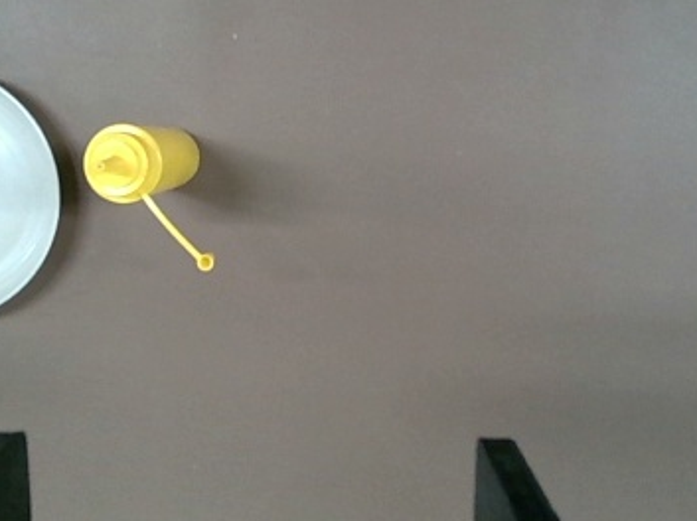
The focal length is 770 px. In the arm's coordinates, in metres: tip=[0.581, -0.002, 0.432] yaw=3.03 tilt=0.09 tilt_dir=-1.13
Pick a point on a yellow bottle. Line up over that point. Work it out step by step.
Yellow bottle: pixel (145, 162)
Spot straight below the gripper: (317, 232)
Offset right in the image ≈ -0.096 m
Offset up in the image ≈ 0.059 m
Image right, in the arm's axes = (cos(yaw), sin(yaw)) = (cos(3.03), sin(3.03)) = (-0.994, 0.111)
Image up, in the arm's axes = (-sin(yaw), cos(yaw)) = (-0.111, -0.994)
Move = offset right * image right + offset up * image up = -0.096 * (-0.994, 0.111) + 0.059 * (-0.111, -0.994) = (0.089, -0.069) m
Goal = tip + move = (0.581, -0.002) + (0.089, -0.069) = (0.670, -0.071) m
Distance to move = sqrt(0.089^2 + (-0.069)^2) = 0.113 m
Already lined up (within 0.02 m)? 0.113 >= 0.02, so no
